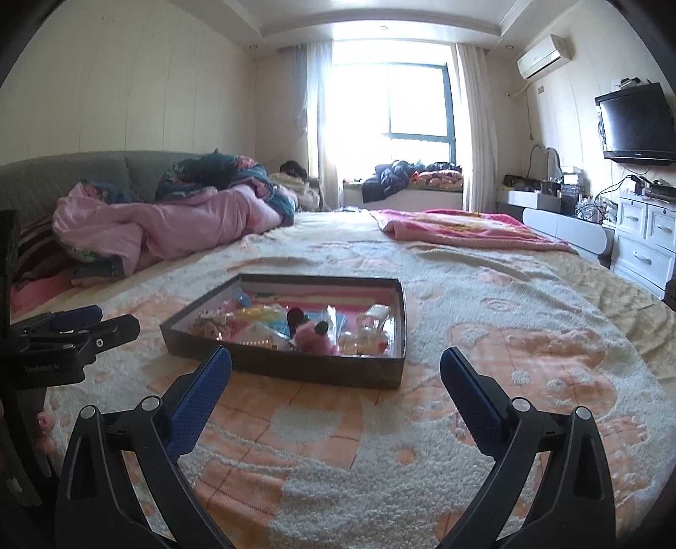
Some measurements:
Input: Depth of the point at (543, 329) from the viewer? Reply in plain English.
Output: It's about 11.4 inches away.
Input: Depth of the point at (273, 266) from the viewer? Reply in plain English.
Output: It's about 26.0 inches away.
Input: Depth of the point at (291, 220) from the viewer? Reply in plain English.
Output: It's about 53.5 inches away.
Input: Depth of the point at (332, 154) from the viewer? Reply in plain English.
Output: It's about 102.1 inches away.
